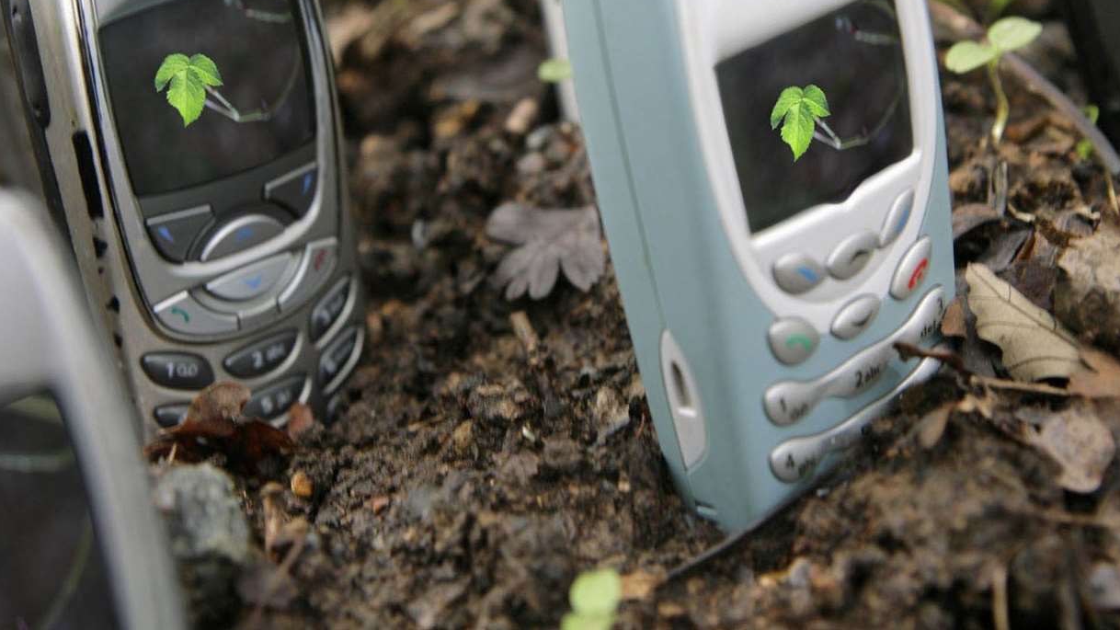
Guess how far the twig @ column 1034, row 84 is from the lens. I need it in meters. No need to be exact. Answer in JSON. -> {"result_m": 0.31}
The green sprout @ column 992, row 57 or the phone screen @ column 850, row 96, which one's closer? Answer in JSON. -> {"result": "phone screen"}
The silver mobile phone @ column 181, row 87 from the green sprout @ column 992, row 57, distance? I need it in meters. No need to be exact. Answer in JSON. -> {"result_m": 0.12}
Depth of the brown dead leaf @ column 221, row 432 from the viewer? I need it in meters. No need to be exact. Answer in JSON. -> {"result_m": 0.27}
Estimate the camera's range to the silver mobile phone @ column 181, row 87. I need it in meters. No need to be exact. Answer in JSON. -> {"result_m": 0.27}
